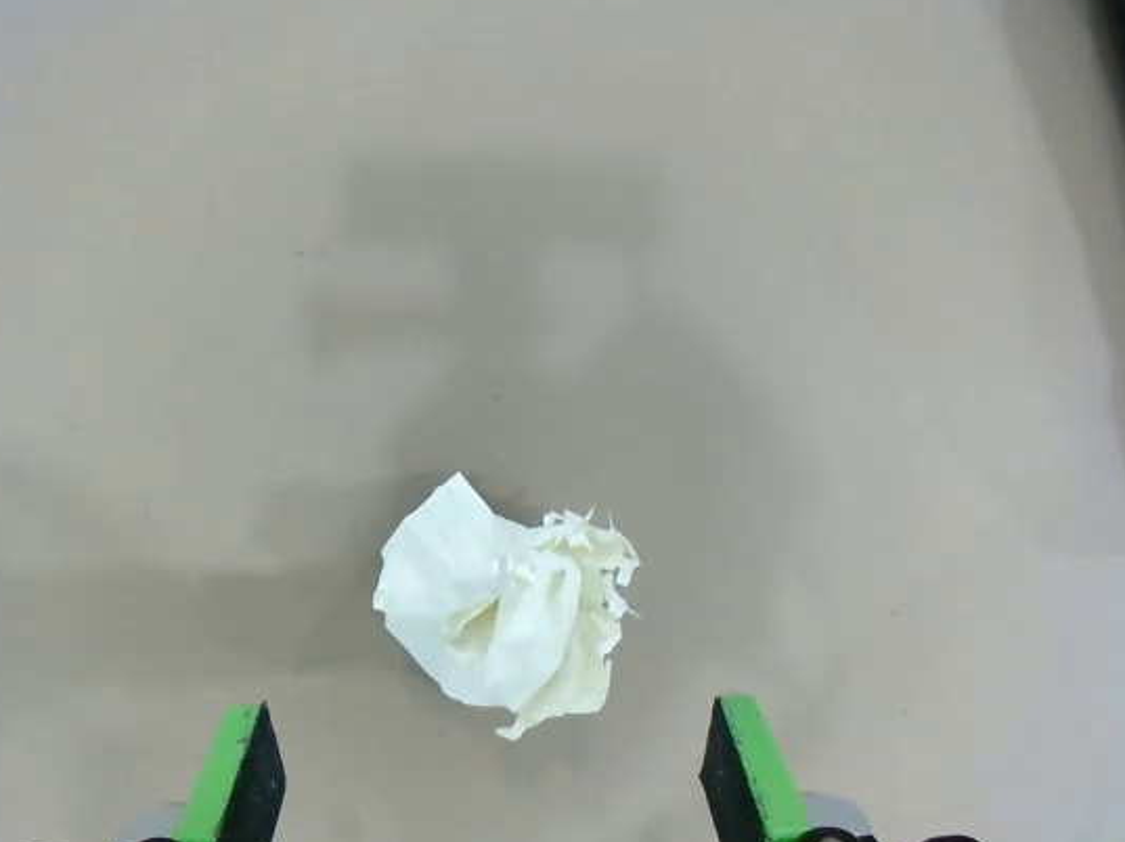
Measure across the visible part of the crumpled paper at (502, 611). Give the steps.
Actual size ~ 5.6 cm
Edge pixels: (381, 574), (615, 647)
Size in the image = sqrt((615 - 381)**2 + (647 - 574)**2) = 245 px
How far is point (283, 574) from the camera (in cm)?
19.5
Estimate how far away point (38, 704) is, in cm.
20.0
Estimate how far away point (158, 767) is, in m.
0.207
